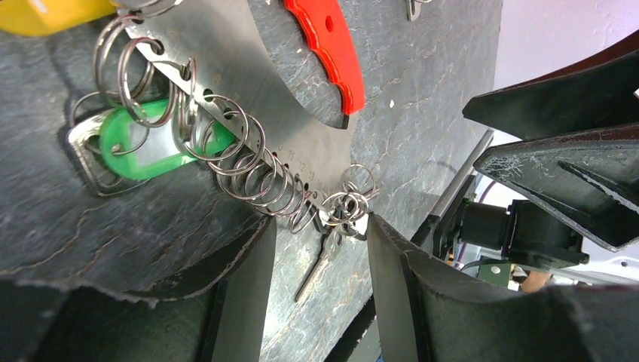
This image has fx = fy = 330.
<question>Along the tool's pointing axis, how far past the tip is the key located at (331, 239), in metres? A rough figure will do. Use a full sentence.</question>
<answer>Looking down the gripper's axis, the fingertips are behind the key located at (331, 239) by 0.02 metres.</answer>
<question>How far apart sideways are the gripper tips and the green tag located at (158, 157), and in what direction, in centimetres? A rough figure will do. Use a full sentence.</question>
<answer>The left/right gap between the gripper fingers and the green tag located at (158, 157) measures 5 centimetres left.</answer>
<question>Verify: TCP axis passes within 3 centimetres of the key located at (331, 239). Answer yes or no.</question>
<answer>No.</answer>
